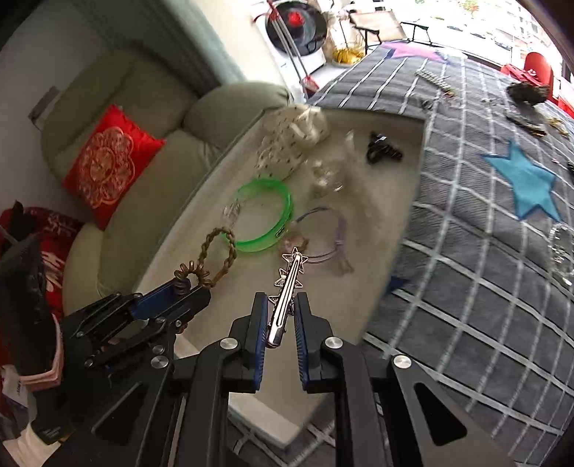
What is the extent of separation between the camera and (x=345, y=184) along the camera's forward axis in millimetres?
185

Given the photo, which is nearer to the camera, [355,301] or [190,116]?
[355,301]

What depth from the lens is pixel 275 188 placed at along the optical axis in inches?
8.76

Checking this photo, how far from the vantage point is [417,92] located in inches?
9.69

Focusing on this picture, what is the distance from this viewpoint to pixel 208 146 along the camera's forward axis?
0.50 m

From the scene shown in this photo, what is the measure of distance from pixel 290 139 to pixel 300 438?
255 millimetres

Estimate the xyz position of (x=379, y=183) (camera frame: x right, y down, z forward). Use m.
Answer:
(0.084, -0.046, 0.192)

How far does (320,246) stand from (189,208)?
0.15 m

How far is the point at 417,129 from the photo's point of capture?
17.9cm

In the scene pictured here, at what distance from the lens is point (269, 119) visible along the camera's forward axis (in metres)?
0.24

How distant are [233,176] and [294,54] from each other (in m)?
1.16

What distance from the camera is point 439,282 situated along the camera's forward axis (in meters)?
0.14

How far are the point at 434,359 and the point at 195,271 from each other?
20.0 centimetres

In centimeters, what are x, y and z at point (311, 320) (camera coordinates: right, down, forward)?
(1.1, 3.9, 9.6)

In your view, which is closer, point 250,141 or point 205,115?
point 250,141

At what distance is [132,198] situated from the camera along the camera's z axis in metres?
0.58

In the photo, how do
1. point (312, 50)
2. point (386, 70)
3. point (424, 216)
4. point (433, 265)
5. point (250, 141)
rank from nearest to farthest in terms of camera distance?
point (433, 265), point (424, 216), point (250, 141), point (386, 70), point (312, 50)

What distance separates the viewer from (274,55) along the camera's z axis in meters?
0.94

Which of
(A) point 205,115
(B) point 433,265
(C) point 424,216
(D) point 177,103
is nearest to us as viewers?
(B) point 433,265

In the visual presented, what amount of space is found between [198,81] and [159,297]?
3.200ft

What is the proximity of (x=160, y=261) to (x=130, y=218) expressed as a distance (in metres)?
0.44

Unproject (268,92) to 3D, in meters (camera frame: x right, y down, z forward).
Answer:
(-0.042, -0.355, 0.491)

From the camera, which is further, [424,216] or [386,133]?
[386,133]
